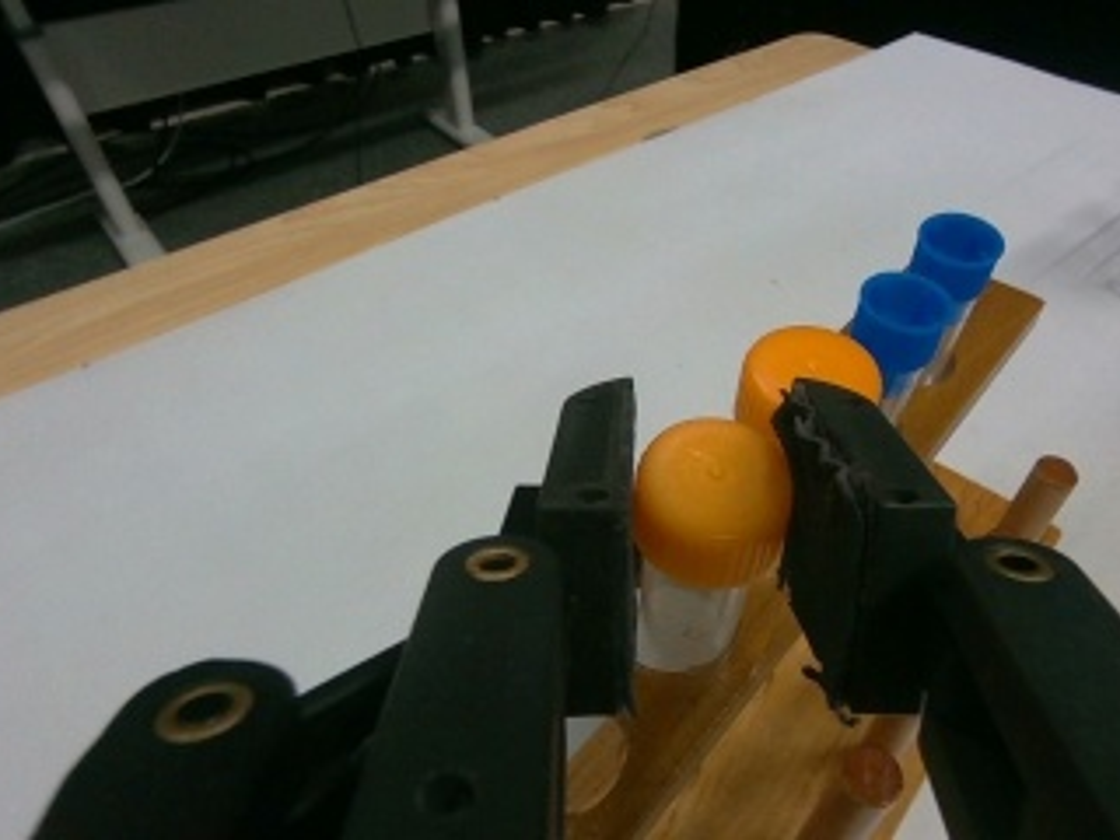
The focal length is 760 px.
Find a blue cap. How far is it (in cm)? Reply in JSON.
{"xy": [964, 246], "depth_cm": 15.0}
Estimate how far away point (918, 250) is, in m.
0.148
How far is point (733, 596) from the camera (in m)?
0.093
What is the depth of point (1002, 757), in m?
0.065
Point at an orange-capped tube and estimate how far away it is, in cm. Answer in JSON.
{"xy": [803, 351], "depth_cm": 10.0}
